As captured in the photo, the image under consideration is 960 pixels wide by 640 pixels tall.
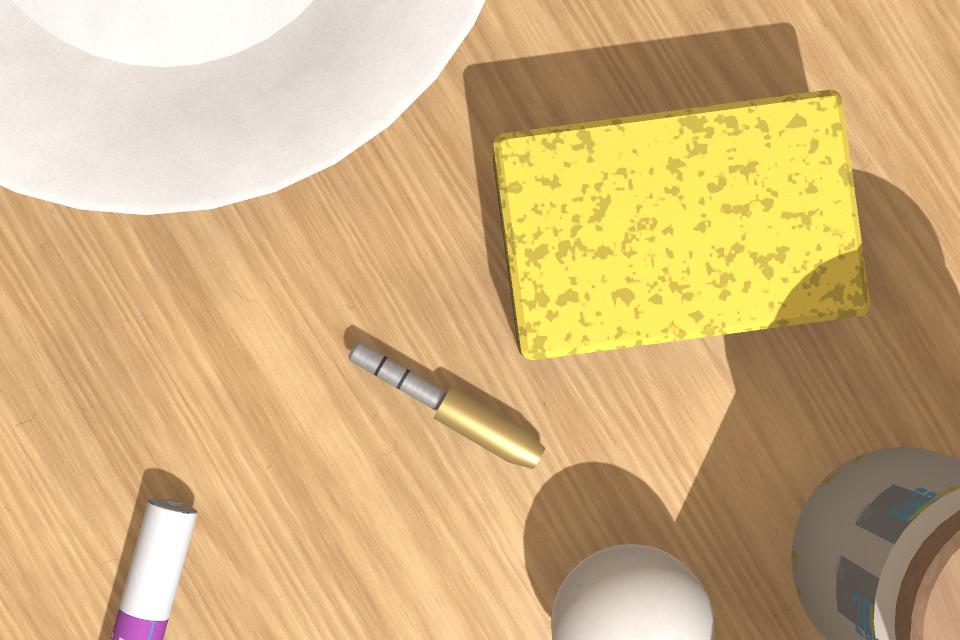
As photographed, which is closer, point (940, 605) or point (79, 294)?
point (940, 605)

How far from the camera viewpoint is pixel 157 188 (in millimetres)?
372

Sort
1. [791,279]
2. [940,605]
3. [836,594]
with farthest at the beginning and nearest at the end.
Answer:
[791,279] → [836,594] → [940,605]

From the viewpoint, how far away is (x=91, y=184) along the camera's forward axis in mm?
372

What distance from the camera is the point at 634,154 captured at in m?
0.362

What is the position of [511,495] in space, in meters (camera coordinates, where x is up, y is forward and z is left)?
(-0.051, 0.393, -0.009)

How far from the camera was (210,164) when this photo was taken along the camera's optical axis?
375 millimetres

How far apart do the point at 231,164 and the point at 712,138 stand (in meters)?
0.132

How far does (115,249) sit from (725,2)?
19.2 cm

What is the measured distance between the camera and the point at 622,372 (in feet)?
1.290

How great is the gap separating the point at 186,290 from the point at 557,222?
112 mm

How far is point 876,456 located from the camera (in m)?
0.376

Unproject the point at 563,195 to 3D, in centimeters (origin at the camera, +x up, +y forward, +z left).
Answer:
(3.3, 36.2, -2.2)

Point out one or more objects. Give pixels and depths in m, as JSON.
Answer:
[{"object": "sponge", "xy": [680, 225], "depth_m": 0.362}]

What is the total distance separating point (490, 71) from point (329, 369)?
0.099m

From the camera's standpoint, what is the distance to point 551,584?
0.393m

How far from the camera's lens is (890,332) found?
0.393m
